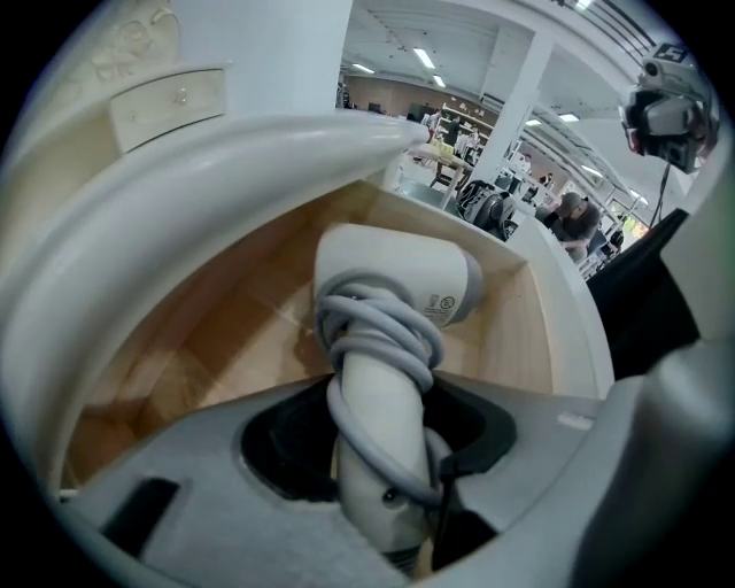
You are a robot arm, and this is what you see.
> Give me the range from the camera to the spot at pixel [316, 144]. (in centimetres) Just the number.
4.9
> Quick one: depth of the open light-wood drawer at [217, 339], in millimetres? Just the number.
117
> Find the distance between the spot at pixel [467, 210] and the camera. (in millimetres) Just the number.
1148
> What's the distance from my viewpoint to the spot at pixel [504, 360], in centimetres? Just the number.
12.3
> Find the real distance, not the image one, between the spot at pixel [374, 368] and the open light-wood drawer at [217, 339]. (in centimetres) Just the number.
13.9
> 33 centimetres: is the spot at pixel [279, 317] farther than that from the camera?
No.
